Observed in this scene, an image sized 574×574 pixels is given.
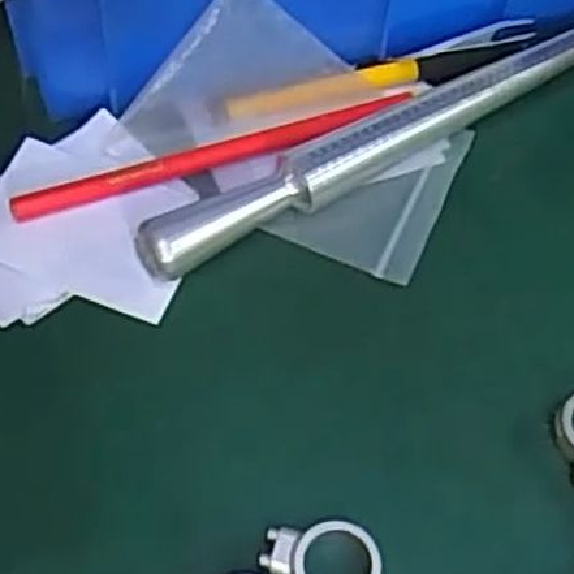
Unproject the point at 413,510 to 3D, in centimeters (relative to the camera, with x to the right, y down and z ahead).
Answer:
(3.9, 6.9, 30.0)

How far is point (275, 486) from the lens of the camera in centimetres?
30.1

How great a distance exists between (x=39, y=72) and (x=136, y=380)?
0.14m

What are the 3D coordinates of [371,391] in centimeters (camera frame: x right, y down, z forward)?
(2.8, 3.5, 32.3)

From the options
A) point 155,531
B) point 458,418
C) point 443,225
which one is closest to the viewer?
point 155,531

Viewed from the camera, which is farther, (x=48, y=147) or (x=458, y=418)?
(x=48, y=147)

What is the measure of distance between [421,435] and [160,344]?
0.304 ft

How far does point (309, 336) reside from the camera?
33.3cm

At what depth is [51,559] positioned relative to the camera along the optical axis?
282mm

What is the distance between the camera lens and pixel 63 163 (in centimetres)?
35.8

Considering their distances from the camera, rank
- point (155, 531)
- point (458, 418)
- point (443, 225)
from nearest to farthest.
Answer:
point (155, 531)
point (458, 418)
point (443, 225)

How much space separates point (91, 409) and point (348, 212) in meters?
0.12

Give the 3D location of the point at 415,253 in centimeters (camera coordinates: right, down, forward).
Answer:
(4.7, -1.2, 35.0)

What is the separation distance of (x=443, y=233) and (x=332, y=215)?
42 millimetres

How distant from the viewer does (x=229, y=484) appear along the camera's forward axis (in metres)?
0.30

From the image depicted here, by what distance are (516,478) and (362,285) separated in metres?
0.09

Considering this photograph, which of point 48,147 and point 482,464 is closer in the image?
point 482,464

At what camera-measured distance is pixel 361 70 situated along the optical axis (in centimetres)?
38.7

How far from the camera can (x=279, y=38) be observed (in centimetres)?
36.2

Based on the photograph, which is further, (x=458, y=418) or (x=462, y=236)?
(x=462, y=236)

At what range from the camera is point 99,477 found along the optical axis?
30.0 cm

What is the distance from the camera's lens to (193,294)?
0.34m

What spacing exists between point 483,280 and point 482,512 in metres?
0.09
